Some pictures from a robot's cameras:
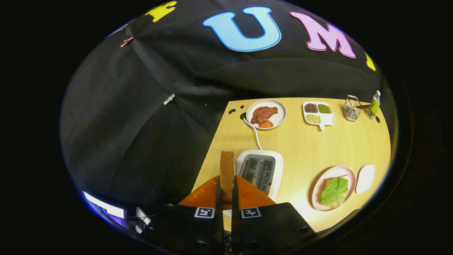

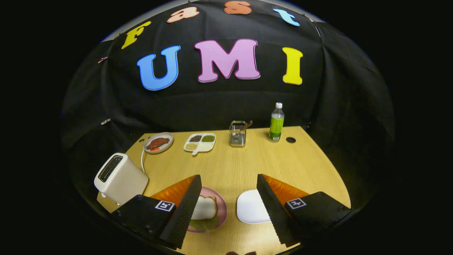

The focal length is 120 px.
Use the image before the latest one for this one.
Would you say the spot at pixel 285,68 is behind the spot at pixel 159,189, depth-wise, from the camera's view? no
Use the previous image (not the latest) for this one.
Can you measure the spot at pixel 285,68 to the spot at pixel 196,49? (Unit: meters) approx. 0.469 m
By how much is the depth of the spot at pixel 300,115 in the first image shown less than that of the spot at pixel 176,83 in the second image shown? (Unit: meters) 0.085 m
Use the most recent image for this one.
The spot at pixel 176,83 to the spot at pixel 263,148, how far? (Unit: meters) approx. 0.621 m
